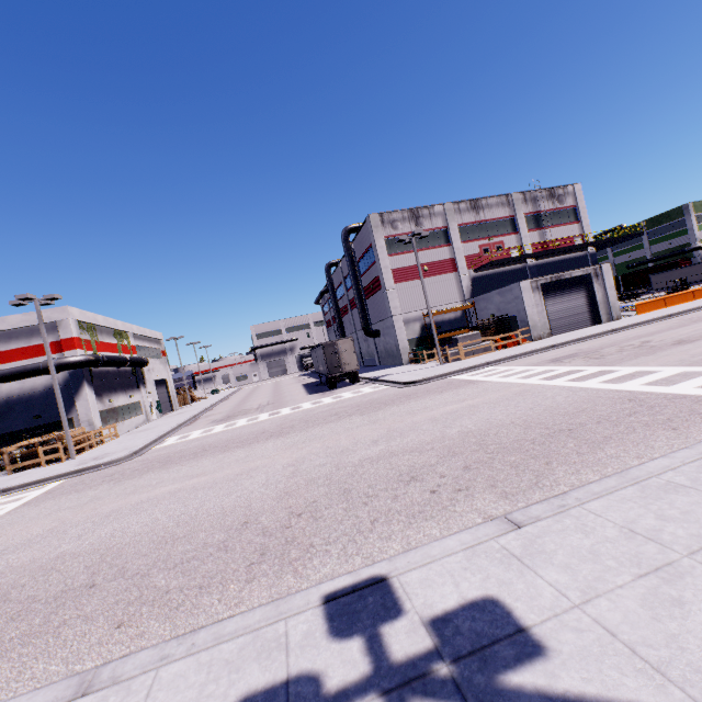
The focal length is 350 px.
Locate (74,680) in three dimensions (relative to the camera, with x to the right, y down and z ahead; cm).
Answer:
(-285, 339, 361)

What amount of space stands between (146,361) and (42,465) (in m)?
18.0

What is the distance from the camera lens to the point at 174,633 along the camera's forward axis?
4.39 m

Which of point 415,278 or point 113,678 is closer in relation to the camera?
point 113,678

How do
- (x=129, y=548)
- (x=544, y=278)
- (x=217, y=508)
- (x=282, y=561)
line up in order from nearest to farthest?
(x=282, y=561) → (x=129, y=548) → (x=217, y=508) → (x=544, y=278)

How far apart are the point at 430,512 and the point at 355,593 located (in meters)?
2.30

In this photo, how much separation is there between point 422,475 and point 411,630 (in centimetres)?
429

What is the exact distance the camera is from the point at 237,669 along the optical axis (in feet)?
10.9

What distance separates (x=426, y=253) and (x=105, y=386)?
31939 mm

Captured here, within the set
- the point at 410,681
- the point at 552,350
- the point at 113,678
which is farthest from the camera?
the point at 552,350

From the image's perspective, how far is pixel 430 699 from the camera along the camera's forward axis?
104 inches

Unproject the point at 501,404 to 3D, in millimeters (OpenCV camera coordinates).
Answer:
(5109, 1802, 11891)

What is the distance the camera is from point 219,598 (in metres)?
4.89

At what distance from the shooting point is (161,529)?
309 inches

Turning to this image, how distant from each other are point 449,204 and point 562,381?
2750 cm

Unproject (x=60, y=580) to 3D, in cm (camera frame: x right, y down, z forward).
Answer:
(-538, 426, 650)

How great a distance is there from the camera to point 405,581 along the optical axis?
3975 millimetres

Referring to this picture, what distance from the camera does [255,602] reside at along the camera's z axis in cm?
462

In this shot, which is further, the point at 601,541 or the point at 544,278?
the point at 544,278

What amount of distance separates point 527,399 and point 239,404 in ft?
99.6

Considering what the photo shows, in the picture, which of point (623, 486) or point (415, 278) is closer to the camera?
point (623, 486)

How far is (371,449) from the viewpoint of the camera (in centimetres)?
1021

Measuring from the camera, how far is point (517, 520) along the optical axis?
461 centimetres
